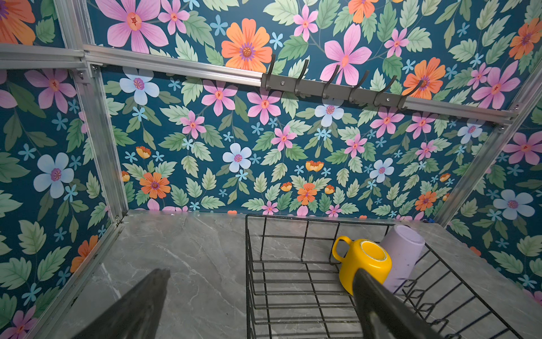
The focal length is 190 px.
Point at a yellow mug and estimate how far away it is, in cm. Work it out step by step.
Position in the image: (367, 257)
Opposite edges: (341, 267), (385, 251)
Span in pixels = √((385 - 341)² + (267 - 251)²) = 47 px
Real span ≈ 9.9 cm
Distance = focal length × real span / span in pixels = 190 × 9.9 / 47 = 40.0 cm
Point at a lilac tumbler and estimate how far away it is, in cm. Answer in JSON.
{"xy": [403, 243], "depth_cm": 40.1}
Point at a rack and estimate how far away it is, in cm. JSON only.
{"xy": [300, 304], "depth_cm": 41.0}
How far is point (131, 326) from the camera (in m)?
0.065
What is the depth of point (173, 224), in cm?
55.5
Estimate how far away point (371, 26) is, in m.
0.453
